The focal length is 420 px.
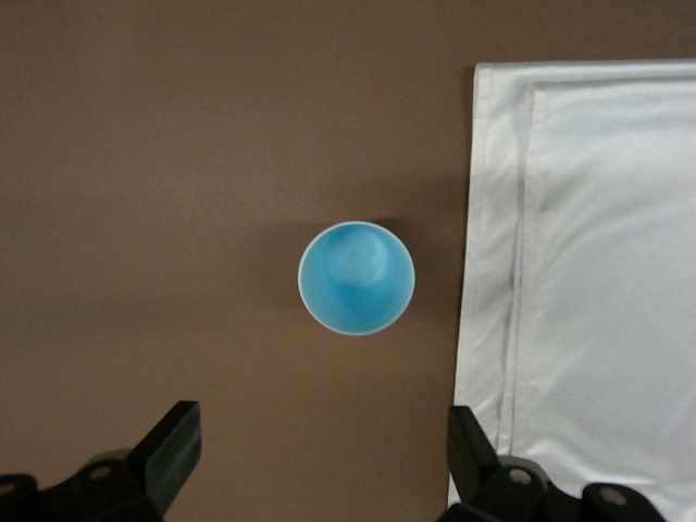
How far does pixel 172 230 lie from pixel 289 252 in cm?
10.1

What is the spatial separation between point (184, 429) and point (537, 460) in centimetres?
36.0

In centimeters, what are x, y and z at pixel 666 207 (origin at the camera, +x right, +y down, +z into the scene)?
(26.0, -4.8, 34.4)

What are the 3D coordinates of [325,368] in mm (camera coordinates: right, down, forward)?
(-23, 91, 375)

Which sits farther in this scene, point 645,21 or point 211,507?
point 211,507

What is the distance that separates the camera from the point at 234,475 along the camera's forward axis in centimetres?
39.5

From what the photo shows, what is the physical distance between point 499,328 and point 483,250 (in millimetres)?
71

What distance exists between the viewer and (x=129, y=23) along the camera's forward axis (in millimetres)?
327

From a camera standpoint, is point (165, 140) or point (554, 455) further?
point (554, 455)

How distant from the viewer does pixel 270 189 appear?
0.348 metres

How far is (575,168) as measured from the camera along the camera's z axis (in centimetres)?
33.9

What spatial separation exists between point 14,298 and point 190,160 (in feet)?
0.662

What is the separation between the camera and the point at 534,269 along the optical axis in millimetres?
355

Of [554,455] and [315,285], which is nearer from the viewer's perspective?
[315,285]

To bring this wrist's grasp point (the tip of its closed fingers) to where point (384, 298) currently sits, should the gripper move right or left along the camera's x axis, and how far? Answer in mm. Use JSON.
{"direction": "right", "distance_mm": 36}

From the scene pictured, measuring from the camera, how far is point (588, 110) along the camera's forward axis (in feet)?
1.083

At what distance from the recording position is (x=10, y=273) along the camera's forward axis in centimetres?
36.3

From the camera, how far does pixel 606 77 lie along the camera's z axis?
12.94 inches

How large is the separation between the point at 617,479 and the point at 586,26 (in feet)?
1.294

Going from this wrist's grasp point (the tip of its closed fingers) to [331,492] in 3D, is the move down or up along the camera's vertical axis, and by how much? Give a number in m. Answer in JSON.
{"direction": "down", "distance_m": 0.152}

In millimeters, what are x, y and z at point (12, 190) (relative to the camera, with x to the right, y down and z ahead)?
(-285, -63, 351)

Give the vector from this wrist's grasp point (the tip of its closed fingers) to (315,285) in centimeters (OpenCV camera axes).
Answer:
(-1.7, -4.7, 15.8)

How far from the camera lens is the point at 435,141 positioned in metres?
0.340

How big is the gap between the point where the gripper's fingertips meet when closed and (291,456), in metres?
0.258

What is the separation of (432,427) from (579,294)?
0.175 m
